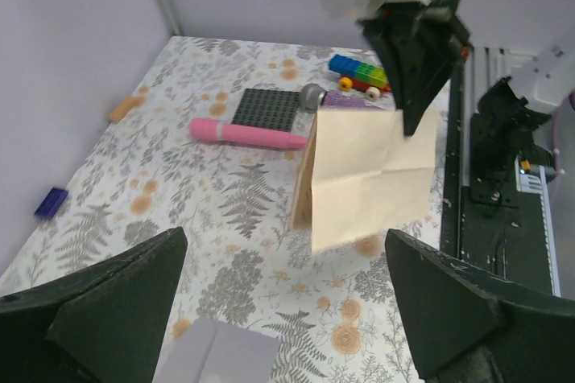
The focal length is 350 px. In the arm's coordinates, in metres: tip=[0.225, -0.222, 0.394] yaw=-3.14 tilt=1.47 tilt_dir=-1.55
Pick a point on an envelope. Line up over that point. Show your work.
Envelope: pixel (367, 167)
Spot straight below the gripper: (318, 366)
Gap right in the image ~ 0.063 m
Gap up in the image ~ 0.140 m
Image right, in the arm's axes = (cos(yaw), sin(yaw)) = (cos(-3.14), sin(-3.14)) = (-1.000, -0.002)
Image up, in the arm's axes = (-sin(yaw), cos(yaw)) = (0.002, -1.000)
Move = gap right * image right + gap up * image up = 0.063 * (-1.000, -0.002) + 0.140 * (0.002, -1.000) = (-0.063, -0.140) m
Goal = tip + move = (0.225, -0.222) + (-0.063, -0.140) = (0.162, -0.362) m
Distance to move = sqrt((-0.063)**2 + (-0.140)**2) = 0.154 m
Lined up before moving (within 0.02 m)? 0.154 >= 0.02, so no
